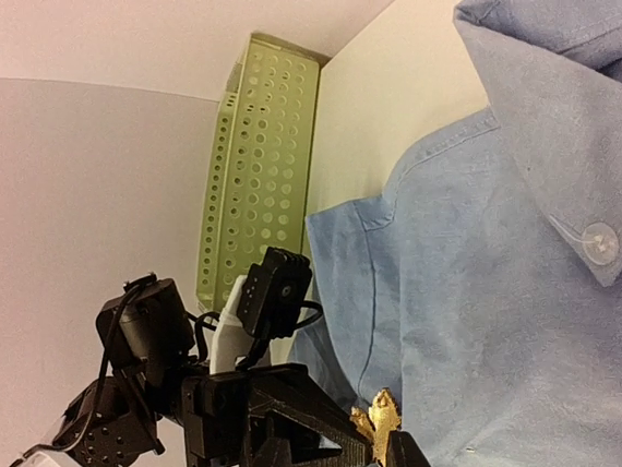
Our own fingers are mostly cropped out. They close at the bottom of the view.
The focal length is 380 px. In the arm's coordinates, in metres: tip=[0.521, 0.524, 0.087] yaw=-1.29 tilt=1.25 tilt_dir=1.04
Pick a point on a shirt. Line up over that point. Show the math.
Shirt: pixel (511, 289)
Going straight down, the gripper lands at: (512, 420)
Error right in the picture ≈ 0.006 m
Error up in the picture ≈ 0.050 m
Picture right, in the arm's axes = (cos(yaw), sin(yaw)) = (cos(-1.29), sin(-1.29)) = (0.277, -0.961)
Picture up, in the arm's axes = (-sin(yaw), cos(yaw)) = (0.961, 0.277)
Move = error right * picture right + error up * picture up = 0.006 * (0.277, -0.961) + 0.050 * (0.961, 0.277) = (0.050, 0.008) m
Target = tip + move = (0.521, 0.524) + (0.050, 0.008) = (0.571, 0.532) m
Distance to move = sqrt(0.050^2 + 0.008^2) = 0.051 m
Lined up to begin with (within 0.02 m)? 0.051 >= 0.02, so no
